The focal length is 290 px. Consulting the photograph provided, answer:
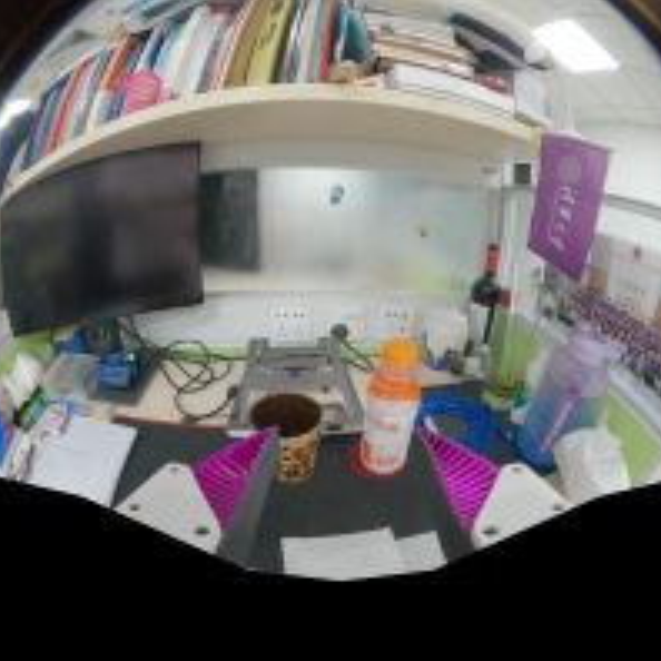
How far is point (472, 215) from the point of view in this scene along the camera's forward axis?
58.0 centimetres

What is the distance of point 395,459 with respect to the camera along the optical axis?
1.184 feet

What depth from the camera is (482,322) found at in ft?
1.890

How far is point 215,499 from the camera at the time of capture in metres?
0.082

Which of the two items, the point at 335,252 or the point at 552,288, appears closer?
the point at 552,288

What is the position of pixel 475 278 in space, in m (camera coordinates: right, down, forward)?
(0.359, -0.125, 0.651)

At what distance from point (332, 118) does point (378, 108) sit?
8.5 centimetres

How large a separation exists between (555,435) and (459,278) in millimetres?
452

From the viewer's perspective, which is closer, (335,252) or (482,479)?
(482,479)

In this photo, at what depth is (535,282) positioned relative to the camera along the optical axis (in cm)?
40.6

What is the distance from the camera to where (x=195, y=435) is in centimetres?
41.8

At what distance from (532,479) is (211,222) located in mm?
625

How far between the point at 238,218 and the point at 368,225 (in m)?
0.270

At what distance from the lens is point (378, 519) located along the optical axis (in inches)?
12.04

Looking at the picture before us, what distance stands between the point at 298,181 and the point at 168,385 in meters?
0.496

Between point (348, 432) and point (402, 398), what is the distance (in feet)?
0.560

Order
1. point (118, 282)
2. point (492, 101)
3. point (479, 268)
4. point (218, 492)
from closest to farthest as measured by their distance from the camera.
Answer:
point (218, 492) < point (492, 101) < point (118, 282) < point (479, 268)

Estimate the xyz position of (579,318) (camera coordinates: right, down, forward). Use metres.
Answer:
(0.412, -0.013, 0.350)

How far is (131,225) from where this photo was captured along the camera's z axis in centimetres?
41.8

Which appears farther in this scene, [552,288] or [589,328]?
[552,288]

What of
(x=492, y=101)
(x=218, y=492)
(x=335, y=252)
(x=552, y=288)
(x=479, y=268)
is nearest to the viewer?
(x=218, y=492)

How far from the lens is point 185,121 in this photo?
11.60 inches

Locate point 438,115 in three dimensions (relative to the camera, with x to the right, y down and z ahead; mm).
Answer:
(140, -281, 283)
